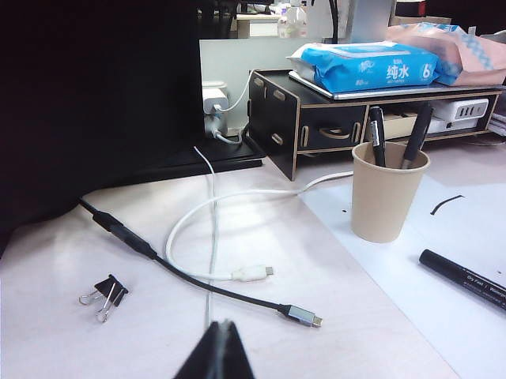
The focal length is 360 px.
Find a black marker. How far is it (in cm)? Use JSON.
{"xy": [478, 284], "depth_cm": 32.2}
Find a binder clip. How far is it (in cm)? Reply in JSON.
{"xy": [109, 288], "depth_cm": 29.8}
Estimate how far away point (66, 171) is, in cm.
35.0
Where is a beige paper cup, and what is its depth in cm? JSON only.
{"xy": [383, 189], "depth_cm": 35.5}
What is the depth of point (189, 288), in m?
0.33
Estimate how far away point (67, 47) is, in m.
0.31
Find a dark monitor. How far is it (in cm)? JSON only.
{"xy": [100, 82], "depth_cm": 35.0}
